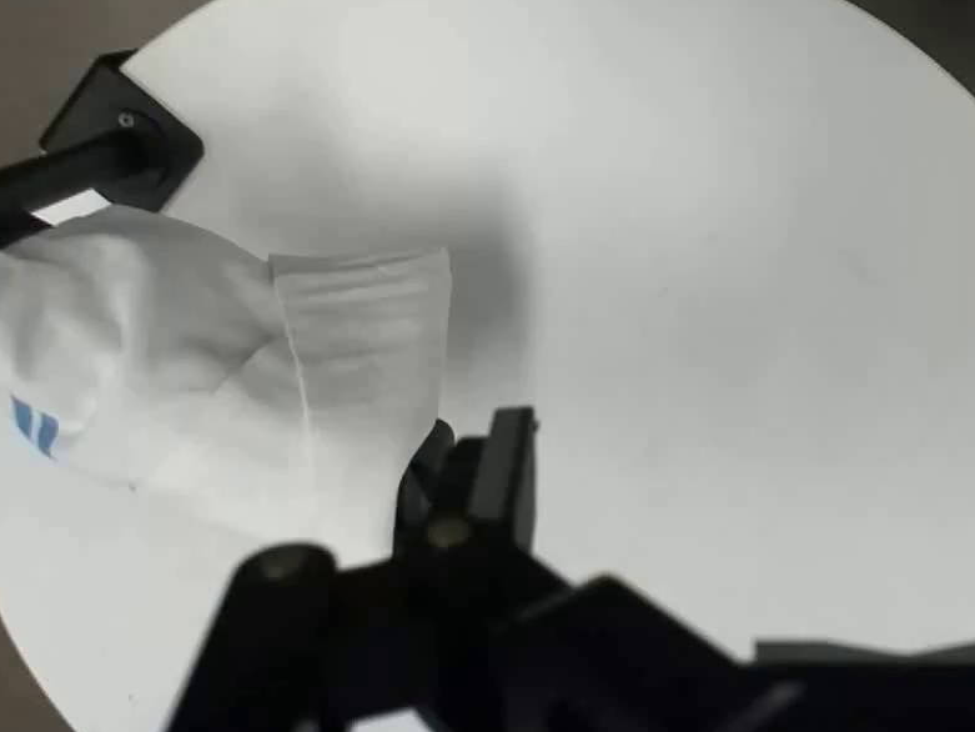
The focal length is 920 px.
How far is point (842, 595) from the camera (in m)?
0.717
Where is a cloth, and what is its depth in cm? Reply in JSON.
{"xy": [216, 376], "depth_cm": 41.7}
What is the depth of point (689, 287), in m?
0.641
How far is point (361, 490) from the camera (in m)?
0.413
